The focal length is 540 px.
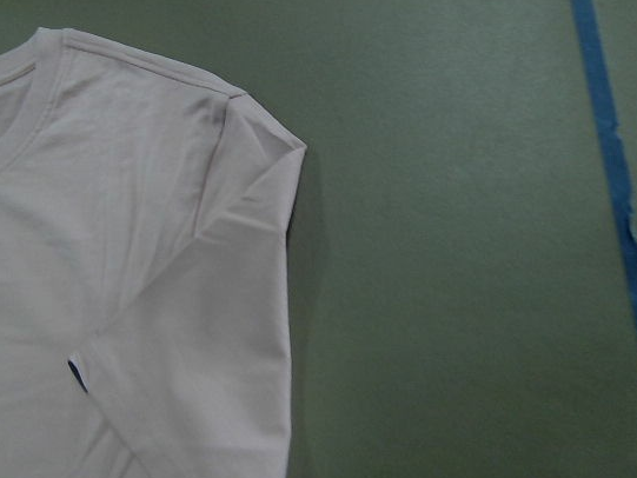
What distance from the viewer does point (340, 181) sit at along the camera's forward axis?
0.287 meters

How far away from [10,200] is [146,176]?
0.091 meters

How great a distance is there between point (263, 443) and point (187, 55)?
22.4cm

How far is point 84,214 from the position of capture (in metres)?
0.311

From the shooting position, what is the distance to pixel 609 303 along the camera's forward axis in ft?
0.816

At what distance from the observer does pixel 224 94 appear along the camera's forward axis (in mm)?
310

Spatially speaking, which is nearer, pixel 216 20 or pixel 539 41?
pixel 539 41

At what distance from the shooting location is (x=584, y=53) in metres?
0.278

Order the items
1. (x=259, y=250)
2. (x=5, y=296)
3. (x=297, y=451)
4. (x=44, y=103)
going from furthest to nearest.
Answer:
(x=44, y=103)
(x=5, y=296)
(x=259, y=250)
(x=297, y=451)

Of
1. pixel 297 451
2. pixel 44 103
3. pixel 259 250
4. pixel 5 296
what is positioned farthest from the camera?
pixel 44 103

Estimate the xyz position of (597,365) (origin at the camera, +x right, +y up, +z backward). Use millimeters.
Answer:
(122, -55, -244)

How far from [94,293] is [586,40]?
0.957ft

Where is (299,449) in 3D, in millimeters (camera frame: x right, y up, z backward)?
(-9, -99, -259)

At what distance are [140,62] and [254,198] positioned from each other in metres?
0.123

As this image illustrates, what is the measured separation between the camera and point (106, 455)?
275mm

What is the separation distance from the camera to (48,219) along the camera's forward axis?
315mm

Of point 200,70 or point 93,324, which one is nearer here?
point 93,324

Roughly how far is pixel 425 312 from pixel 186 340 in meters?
0.121

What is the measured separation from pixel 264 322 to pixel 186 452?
7.3 centimetres

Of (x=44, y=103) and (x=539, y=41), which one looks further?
(x=44, y=103)

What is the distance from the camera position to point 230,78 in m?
0.315

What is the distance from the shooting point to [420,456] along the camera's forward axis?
0.249 meters

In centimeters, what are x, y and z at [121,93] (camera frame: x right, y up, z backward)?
(-12.0, 8.9, -32.7)
